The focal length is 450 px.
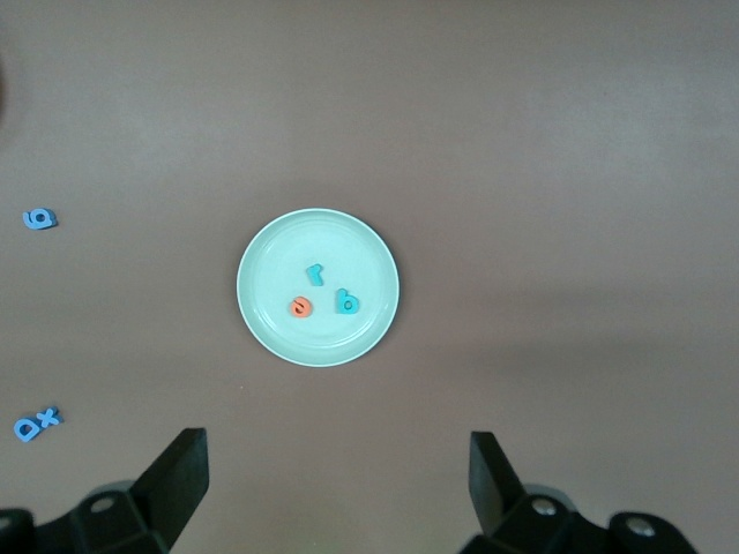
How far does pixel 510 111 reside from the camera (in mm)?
535

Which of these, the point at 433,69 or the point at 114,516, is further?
the point at 433,69

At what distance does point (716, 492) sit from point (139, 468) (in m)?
0.820

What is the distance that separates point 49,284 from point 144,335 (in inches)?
5.35

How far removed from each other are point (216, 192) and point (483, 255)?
1.123ft

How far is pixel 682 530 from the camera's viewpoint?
0.644 metres

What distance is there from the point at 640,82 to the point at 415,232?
0.322 meters

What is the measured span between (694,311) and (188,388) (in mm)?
681

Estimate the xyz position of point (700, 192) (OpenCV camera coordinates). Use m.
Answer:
(0.411, -0.109, 0.555)

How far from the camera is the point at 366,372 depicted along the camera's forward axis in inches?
23.45

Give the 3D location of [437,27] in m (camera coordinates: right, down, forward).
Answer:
(0.075, -0.293, 0.516)

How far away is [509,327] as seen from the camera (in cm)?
58.6

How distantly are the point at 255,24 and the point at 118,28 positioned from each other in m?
0.160

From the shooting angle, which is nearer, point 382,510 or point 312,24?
point 312,24

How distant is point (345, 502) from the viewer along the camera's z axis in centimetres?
63.3

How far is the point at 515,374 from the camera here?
23.54 inches

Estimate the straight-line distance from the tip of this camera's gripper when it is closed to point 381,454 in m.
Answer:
0.492

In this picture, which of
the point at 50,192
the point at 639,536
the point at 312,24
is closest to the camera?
the point at 639,536

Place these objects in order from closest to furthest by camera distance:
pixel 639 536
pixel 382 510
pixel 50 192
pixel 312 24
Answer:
pixel 639 536
pixel 312 24
pixel 50 192
pixel 382 510

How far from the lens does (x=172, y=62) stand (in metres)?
0.521

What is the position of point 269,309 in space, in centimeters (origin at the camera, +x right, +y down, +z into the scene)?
(-13.1, 4.0, 57.2)

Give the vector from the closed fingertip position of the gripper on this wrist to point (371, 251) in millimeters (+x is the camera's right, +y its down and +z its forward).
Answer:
(9, -94, 393)

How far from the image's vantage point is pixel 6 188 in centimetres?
54.7

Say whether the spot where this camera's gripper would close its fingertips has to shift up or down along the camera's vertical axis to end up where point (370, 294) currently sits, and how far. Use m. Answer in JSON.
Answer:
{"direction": "up", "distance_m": 0.039}

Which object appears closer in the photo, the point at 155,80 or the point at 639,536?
the point at 639,536

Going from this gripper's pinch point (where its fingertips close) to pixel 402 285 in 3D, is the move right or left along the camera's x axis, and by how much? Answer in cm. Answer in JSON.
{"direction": "right", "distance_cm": 4.9}

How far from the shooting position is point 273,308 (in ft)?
1.878
